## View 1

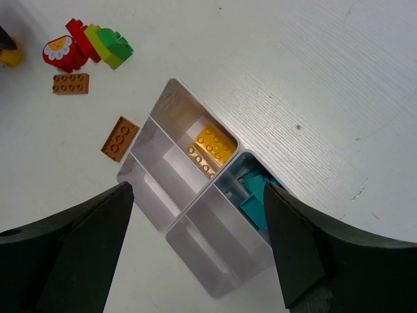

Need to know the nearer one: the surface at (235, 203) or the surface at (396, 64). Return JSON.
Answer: {"estimate": "surface at (235, 203)"}
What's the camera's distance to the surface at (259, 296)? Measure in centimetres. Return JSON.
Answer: {"estimate_cm": 34.0}
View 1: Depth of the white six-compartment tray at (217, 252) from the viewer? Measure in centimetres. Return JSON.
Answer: {"estimate_cm": 27.9}
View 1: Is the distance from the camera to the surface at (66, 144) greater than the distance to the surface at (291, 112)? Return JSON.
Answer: {"estimate": true}
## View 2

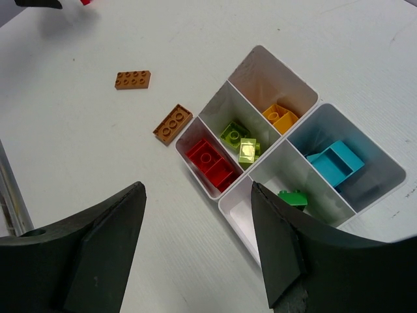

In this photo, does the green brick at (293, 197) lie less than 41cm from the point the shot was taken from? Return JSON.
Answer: {"estimate": true}
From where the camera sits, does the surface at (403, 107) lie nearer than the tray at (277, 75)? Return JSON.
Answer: {"estimate": false}
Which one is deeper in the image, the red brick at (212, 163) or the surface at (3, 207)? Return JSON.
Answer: {"estimate": "surface at (3, 207)"}
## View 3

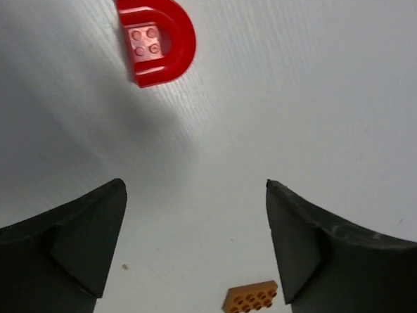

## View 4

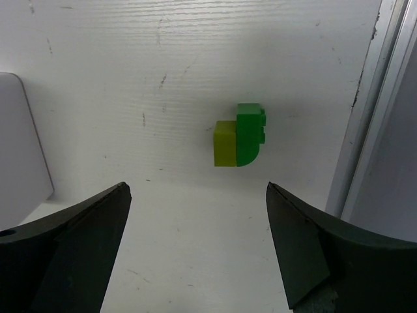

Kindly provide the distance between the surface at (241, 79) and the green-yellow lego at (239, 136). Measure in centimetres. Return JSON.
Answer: {"estimate_cm": 5.1}
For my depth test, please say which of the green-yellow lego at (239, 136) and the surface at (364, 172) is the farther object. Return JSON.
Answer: {"estimate": "surface at (364, 172)"}
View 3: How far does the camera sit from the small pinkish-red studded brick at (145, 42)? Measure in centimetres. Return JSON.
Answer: {"estimate_cm": 15.2}
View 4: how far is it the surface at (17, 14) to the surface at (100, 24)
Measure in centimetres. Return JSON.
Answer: {"estimate_cm": 7.5}
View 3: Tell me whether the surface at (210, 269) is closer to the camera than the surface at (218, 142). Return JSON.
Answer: {"estimate": false}
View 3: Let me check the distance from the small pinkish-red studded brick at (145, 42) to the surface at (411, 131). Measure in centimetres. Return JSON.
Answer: {"estimate_cm": 32.9}
